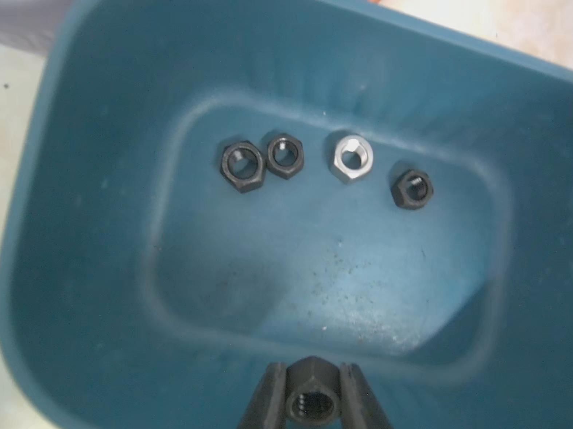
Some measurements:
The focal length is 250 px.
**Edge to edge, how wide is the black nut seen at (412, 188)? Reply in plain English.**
Measured across, the black nut seen at (412, 188) comes to 0.023 m.

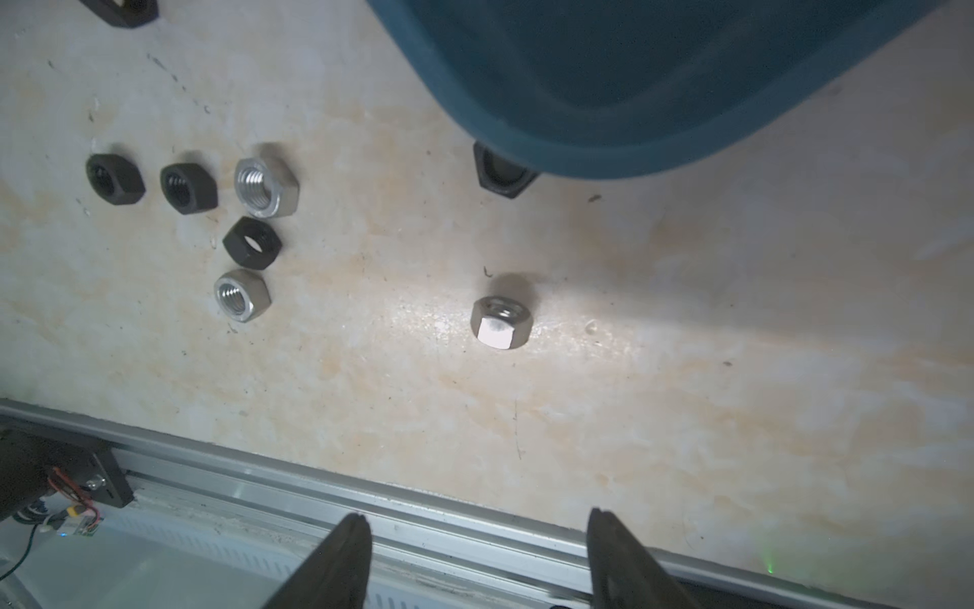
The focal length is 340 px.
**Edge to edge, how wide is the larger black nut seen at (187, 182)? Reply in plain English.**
Measured across, the larger black nut seen at (187, 182) comes to 0.025 m.

